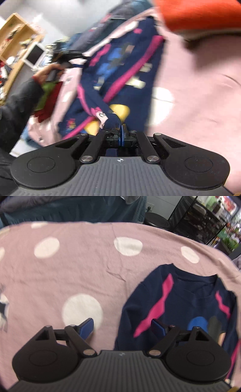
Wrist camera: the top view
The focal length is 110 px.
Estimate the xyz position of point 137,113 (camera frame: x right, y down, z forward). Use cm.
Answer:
(2.7, 2.5, 19.5)

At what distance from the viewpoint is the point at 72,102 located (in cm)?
45.9

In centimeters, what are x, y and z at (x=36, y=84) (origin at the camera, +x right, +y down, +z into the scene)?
(-32.3, -5.5, 34.2)

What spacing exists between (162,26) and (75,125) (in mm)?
417

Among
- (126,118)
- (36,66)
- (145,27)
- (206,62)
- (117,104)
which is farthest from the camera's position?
(36,66)

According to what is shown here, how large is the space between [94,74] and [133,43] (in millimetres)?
200

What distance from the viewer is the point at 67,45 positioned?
188.3 centimetres

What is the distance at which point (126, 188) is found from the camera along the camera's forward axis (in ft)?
0.117

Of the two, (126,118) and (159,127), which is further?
(126,118)

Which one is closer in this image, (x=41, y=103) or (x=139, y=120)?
(x=139, y=120)

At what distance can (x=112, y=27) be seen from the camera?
36.98 inches

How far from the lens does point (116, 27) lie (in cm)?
93.4

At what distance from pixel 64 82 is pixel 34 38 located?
1.426 m

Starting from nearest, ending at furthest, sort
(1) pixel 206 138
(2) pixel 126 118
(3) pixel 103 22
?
(1) pixel 206 138 → (2) pixel 126 118 → (3) pixel 103 22

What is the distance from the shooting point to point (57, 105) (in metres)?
0.590

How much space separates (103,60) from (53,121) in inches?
16.03

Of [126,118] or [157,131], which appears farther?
[126,118]

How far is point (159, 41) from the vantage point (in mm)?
241

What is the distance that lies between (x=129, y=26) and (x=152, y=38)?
12.79 inches

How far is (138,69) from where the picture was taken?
25.4 centimetres

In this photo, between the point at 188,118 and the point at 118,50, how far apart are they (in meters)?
0.380

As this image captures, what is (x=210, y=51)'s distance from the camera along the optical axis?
0.430 ft

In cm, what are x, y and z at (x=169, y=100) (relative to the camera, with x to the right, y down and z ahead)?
(7.6, 0.3, 16.6)
